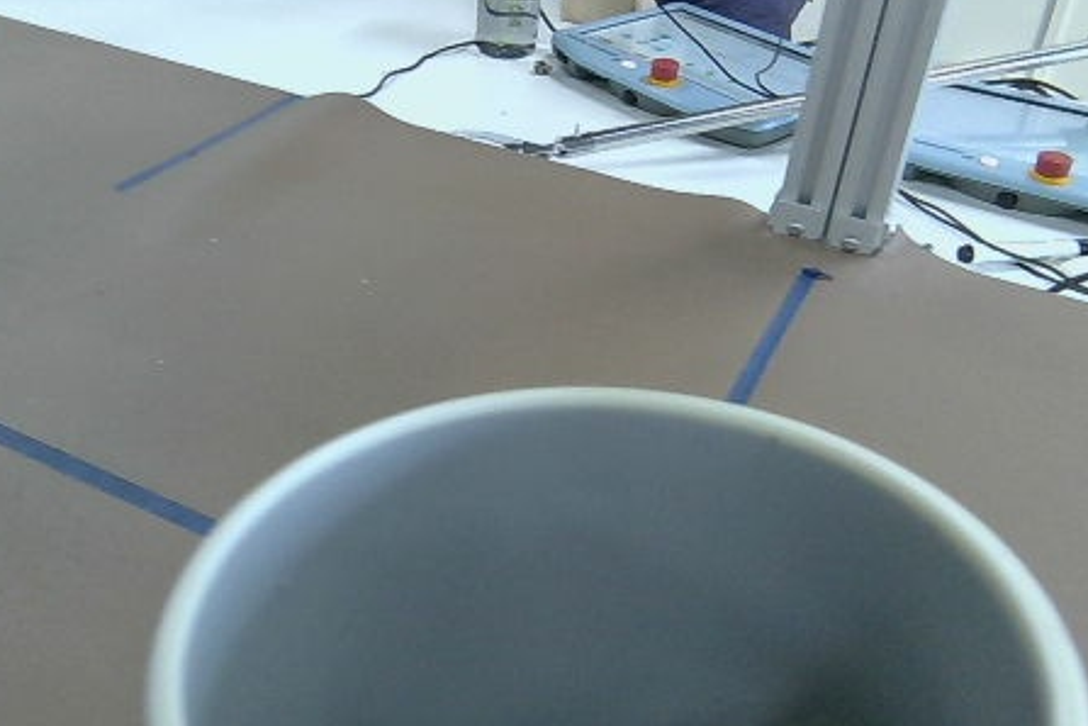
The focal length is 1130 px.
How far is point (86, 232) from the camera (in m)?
0.650
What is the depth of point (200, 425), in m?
0.506
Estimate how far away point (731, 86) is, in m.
1.116
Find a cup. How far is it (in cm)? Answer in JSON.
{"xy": [531, 644], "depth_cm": 14.1}
